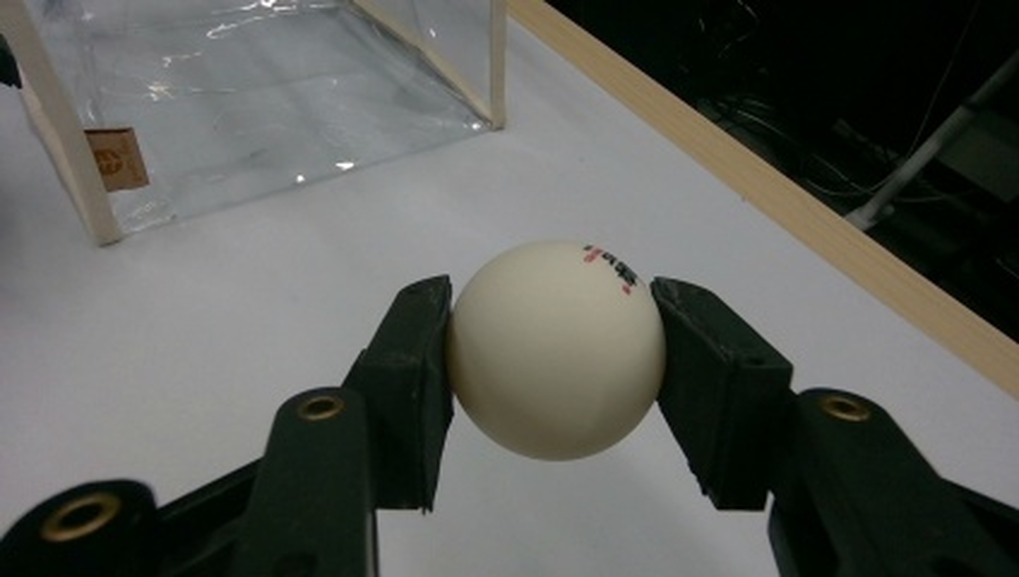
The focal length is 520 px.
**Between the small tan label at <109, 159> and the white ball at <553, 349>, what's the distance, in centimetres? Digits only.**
24.5

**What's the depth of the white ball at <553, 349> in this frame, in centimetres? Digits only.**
8.1

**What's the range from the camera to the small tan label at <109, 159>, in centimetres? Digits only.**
23.0

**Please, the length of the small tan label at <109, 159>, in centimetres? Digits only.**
2.8

